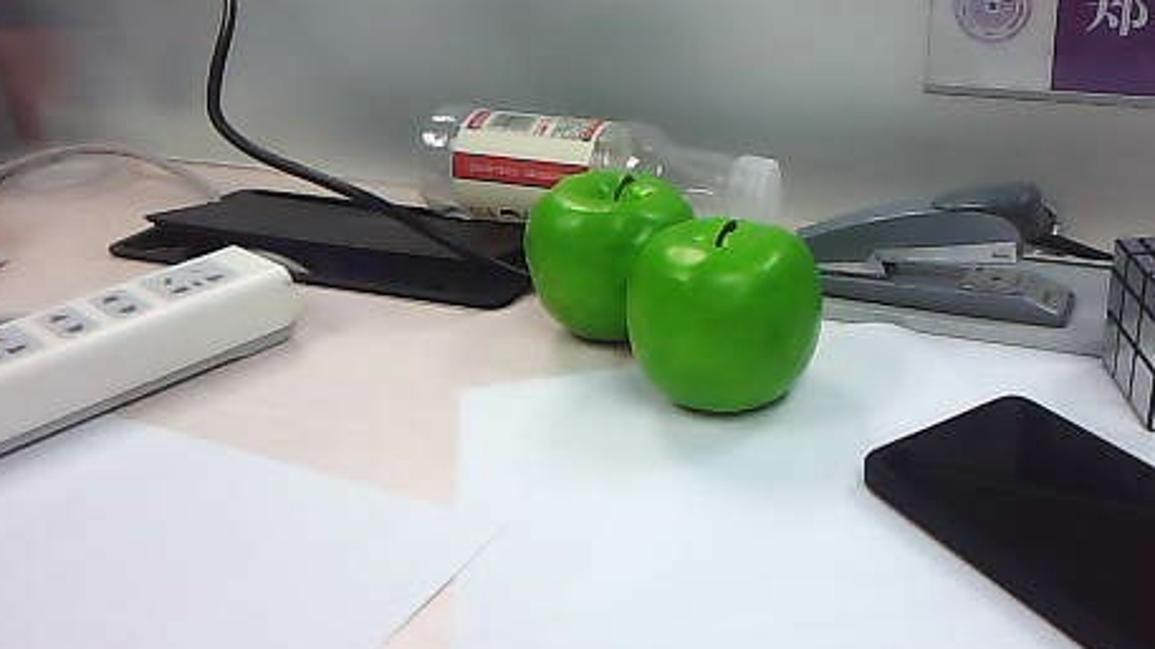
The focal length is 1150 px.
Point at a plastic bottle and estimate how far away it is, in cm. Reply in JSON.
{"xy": [494, 160], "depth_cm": 63.2}
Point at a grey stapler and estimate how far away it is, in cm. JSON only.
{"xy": [949, 253], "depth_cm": 53.2}
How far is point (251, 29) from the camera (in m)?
0.743
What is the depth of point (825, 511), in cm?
40.6
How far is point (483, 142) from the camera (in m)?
0.636
